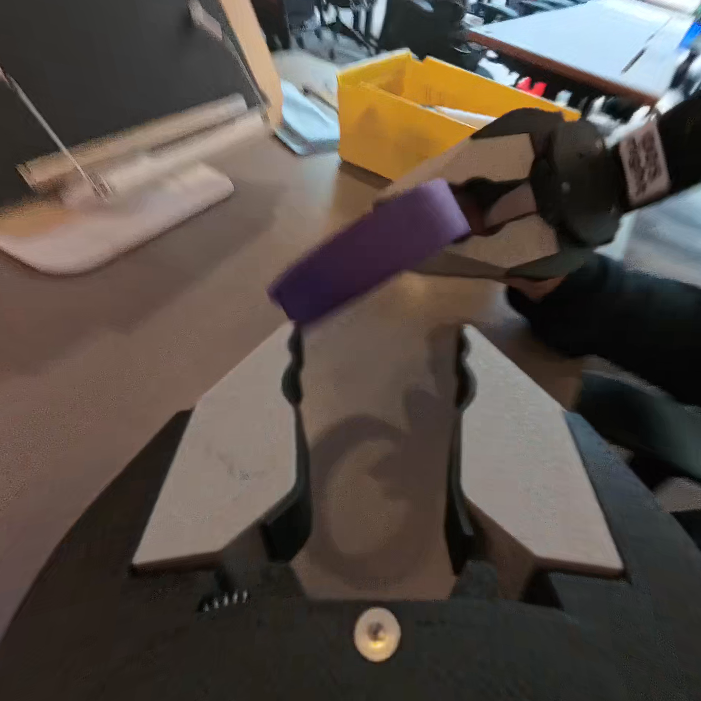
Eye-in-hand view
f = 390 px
Prompt: Does the surface at column 693, row 203 fall at a range of less than 440 cm from the camera? Return a boolean.
Response: True

Prompt: Which is closer to the camera if you compare the surface at column 517, row 5 and the surface at column 135, row 224?
Response: Between the surface at column 135, row 224 and the surface at column 517, row 5, the nearer to the camera turns out to be the surface at column 135, row 224.

Prompt: What's the spatial distance between the surface at column 538, row 158 and the surface at column 517, row 5? Roughly is fine.
Response: The direct distance between the surface at column 538, row 158 and the surface at column 517, row 5 works out to 340 cm.

Prompt: depth of the surface at column 538, row 158
Roughly is fine.
Response: The picture puts the surface at column 538, row 158 at a depth of 22 cm.

Prompt: What's the camera's distance to the surface at column 656, row 351? Roughly is fine.
Response: The estimated depth of the surface at column 656, row 351 from the camera is 33 cm.

Prompt: Quick one: how much further out is the surface at column 253, row 19 than the surface at column 511, row 213? Roughly is fine.
Response: Measured from the camera, the surface at column 253, row 19 sits behind the surface at column 511, row 213 by 18 cm.

Prompt: The surface at column 253, row 19 is how far from the surface at column 656, row 351? Roughly is fine.
Response: Straight-line distance, the surface at column 656, row 351 to the surface at column 253, row 19: 51 cm.

Prompt: In three-dimensional space, how far apart are the surface at column 693, row 203 and the surface at column 511, row 213? Roughly is fine.
Response: distance from the surface at column 693, row 203 to the surface at column 511, row 213 is roughly 345 cm

